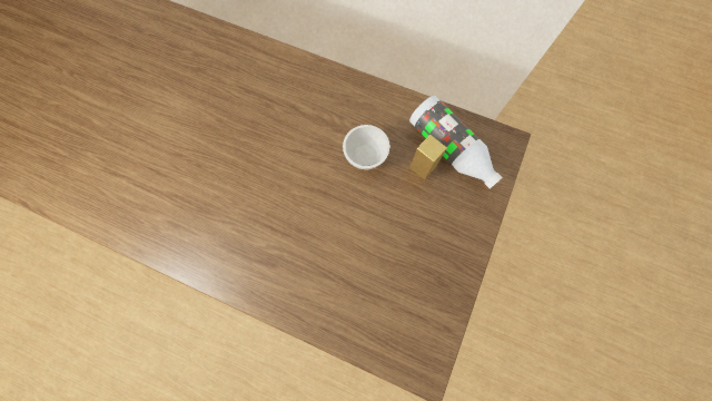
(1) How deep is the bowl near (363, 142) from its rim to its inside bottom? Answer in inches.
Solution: 1.7 inches.
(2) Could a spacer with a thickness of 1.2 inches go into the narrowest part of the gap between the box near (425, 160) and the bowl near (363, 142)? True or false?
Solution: True.
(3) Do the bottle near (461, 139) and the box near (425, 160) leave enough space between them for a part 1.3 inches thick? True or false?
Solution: False.
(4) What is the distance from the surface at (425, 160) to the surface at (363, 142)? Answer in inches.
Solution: 5.7 inches.
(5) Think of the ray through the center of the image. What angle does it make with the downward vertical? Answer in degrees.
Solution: 15 deg.
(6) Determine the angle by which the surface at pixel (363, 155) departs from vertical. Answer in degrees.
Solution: 90 deg.
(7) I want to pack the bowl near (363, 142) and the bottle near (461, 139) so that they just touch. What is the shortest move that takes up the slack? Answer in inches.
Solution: 2.4 inches.
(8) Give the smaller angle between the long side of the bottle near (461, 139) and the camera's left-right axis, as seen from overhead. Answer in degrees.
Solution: 50 deg.
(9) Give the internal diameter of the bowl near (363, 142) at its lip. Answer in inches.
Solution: 3.1 inches.
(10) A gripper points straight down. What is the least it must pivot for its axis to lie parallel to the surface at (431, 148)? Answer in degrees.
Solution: 89 deg.
